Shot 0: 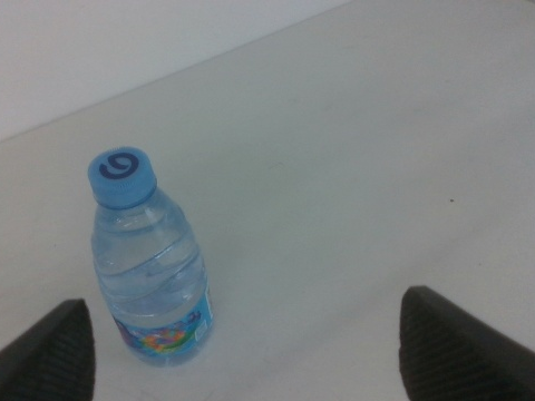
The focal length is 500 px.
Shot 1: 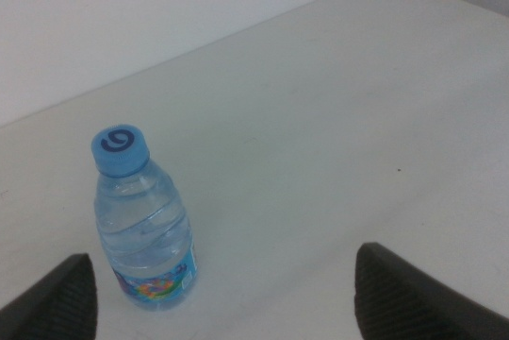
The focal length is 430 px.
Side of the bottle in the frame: left.
